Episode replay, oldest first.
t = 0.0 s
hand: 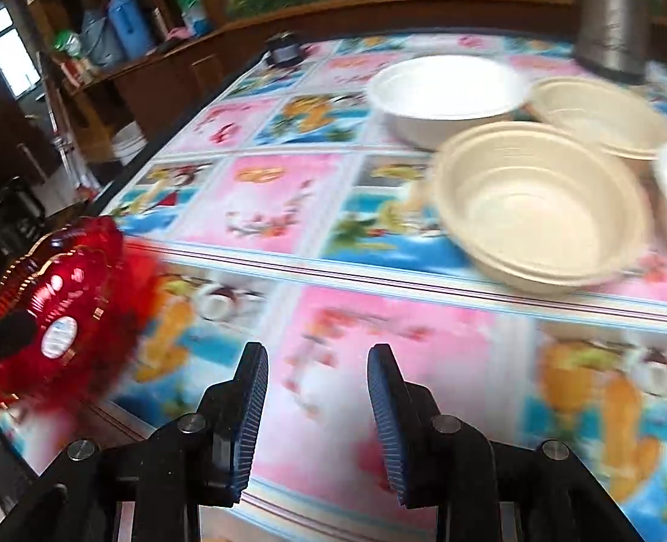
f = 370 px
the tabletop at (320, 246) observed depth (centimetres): 26.6
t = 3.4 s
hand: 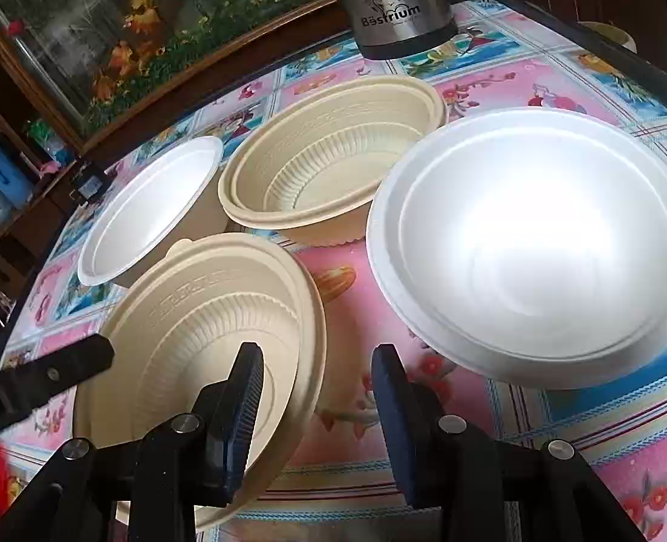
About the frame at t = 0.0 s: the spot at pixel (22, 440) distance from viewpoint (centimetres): 19.6
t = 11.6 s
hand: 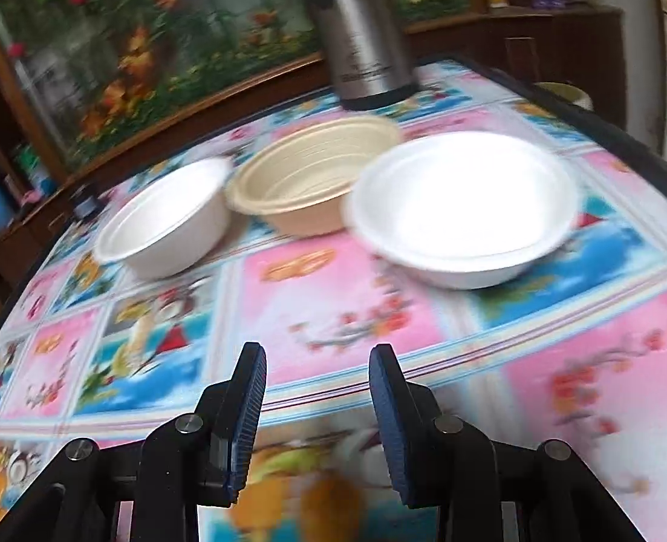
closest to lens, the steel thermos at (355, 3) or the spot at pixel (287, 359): spot at pixel (287, 359)
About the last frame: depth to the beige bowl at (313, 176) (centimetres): 34.6
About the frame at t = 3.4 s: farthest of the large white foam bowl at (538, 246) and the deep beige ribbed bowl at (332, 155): deep beige ribbed bowl
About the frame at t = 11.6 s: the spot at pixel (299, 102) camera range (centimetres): 59.2
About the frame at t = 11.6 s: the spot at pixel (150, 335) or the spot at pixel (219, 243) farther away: spot at pixel (219, 243)
